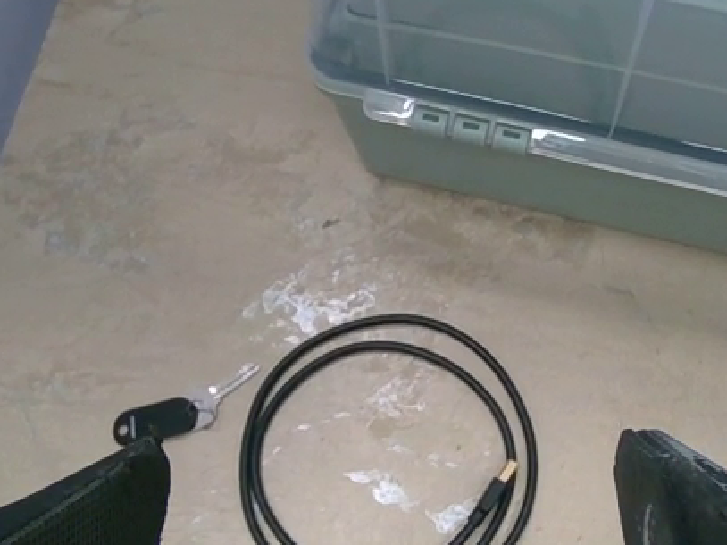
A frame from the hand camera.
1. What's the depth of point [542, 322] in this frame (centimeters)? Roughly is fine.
44 cm
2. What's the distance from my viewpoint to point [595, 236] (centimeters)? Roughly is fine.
46 cm
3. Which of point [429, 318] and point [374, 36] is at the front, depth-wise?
point [374, 36]
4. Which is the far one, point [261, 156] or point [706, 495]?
point [261, 156]
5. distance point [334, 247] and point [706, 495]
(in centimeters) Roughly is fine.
38 cm
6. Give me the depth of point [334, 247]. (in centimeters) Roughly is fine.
48 cm
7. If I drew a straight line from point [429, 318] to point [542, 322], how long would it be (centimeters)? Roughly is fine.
7 cm
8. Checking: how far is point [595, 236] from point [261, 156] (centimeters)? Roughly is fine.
22 cm
